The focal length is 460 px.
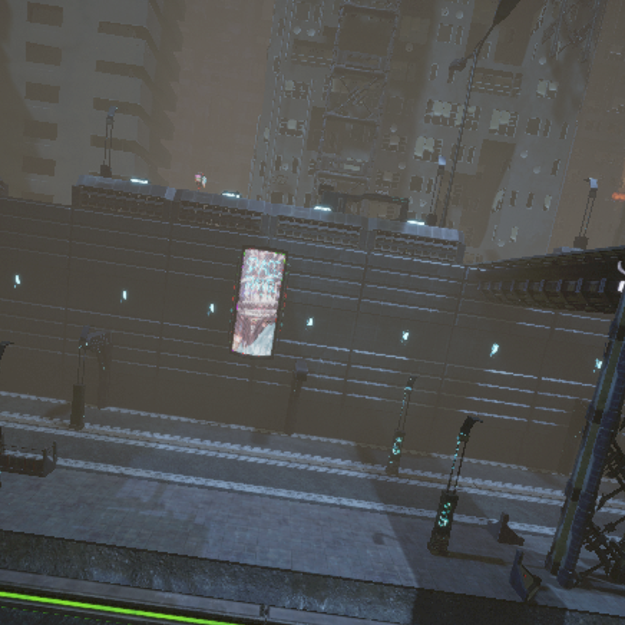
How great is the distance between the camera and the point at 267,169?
45.0 m

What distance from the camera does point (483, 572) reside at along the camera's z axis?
1640 cm

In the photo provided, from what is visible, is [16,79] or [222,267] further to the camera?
[16,79]

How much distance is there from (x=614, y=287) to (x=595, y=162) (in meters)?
63.2

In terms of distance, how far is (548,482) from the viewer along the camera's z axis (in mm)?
27768

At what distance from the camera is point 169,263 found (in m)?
27.9

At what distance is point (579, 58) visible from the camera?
143 ft

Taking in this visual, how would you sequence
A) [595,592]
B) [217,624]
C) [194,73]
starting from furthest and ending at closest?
1. [194,73]
2. [595,592]
3. [217,624]

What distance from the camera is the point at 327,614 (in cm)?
1307

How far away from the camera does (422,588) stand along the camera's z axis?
14.7 metres

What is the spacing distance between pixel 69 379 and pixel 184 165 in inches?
1955

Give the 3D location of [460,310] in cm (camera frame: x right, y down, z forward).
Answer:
(900, 6, 2923)

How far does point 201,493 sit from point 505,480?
1805 centimetres

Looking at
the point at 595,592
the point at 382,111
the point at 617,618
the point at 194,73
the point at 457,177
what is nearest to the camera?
the point at 617,618

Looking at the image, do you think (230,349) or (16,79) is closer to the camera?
(230,349)

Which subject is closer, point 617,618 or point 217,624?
point 217,624

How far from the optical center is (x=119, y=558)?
13.8 metres

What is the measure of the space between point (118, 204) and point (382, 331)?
17.9 meters

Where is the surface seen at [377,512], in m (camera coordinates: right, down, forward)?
(2.88, 8.97, 19.78)

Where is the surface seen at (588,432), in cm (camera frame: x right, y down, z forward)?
(984, 440, 1690)

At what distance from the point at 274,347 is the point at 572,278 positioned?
15710 mm

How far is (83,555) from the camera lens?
45.0 ft

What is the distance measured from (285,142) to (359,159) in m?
6.59
